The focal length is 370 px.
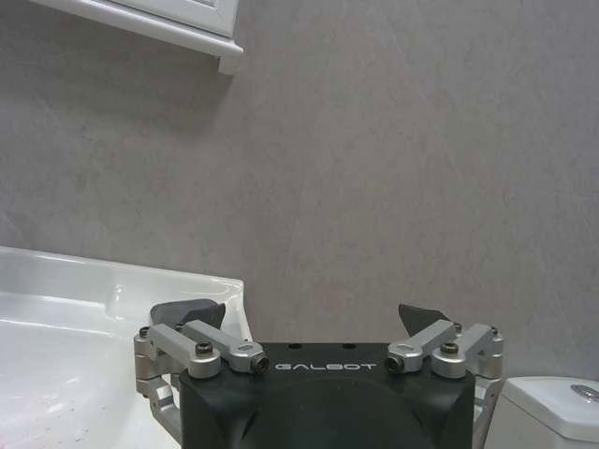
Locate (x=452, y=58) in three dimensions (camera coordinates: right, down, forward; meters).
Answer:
(0.325, -0.345, 0.734)

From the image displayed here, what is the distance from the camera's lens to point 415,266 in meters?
0.78

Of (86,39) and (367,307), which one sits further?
(367,307)

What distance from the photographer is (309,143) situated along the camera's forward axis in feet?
2.25

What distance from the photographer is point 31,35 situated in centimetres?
55.5

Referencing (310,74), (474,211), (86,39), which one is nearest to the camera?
(86,39)

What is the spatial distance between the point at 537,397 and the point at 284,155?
29.93 inches

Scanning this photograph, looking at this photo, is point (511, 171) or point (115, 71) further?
point (511, 171)

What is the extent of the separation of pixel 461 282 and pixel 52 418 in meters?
0.78

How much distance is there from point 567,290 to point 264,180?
0.81 meters

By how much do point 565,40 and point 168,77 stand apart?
0.85 metres

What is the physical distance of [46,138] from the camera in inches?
22.86

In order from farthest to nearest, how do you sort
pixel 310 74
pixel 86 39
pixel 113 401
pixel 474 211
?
pixel 474 211 → pixel 310 74 → pixel 86 39 → pixel 113 401

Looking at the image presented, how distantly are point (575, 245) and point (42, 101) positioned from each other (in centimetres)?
116.3

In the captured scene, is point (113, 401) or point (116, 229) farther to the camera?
point (116, 229)

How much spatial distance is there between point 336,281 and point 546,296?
1.816 feet

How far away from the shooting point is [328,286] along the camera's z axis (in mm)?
741

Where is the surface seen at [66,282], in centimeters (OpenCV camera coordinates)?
(-37.6, 9.4, 59.6)

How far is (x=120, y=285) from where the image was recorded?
2.007 feet

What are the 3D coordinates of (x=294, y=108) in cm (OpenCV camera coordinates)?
(0.1, -21.8, 67.1)

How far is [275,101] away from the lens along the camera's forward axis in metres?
0.66

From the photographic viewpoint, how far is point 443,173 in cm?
76.3

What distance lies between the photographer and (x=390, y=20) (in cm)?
69.1
